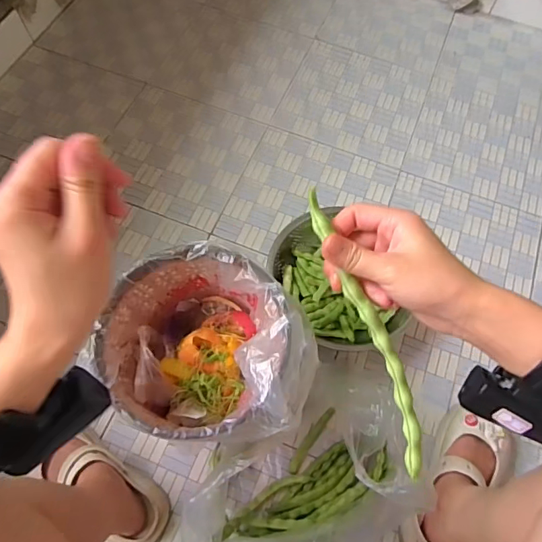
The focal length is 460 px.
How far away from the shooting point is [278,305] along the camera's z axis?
0.544 meters

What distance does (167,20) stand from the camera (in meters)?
1.170

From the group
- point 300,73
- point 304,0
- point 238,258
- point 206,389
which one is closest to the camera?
point 238,258

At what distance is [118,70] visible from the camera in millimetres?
1082

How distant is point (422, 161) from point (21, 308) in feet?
2.974

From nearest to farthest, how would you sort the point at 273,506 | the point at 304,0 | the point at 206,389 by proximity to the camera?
the point at 206,389, the point at 273,506, the point at 304,0

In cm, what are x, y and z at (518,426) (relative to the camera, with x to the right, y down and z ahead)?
(17.7, 11.1, 33.1)

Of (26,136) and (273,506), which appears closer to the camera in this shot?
(273,506)

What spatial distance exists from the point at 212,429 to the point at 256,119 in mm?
731

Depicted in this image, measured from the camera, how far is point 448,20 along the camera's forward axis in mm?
1196

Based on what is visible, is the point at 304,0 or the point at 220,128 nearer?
the point at 220,128

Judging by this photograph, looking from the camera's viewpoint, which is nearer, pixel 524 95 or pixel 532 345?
pixel 532 345

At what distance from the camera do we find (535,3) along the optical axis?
1166mm

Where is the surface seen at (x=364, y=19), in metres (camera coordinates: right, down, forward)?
(0.242, -0.652, 1.201)

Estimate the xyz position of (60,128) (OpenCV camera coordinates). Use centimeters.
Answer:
(-45.1, -30.4, 98.9)

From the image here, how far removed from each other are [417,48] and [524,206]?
48.6cm

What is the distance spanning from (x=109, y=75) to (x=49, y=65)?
14.2 cm

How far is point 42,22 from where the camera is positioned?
1098mm

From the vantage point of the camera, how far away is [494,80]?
3.634 ft

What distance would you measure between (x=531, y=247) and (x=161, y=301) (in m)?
0.727

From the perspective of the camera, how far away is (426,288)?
304 millimetres

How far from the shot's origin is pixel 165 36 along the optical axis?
3.736 ft

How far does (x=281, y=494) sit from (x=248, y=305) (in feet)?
0.961
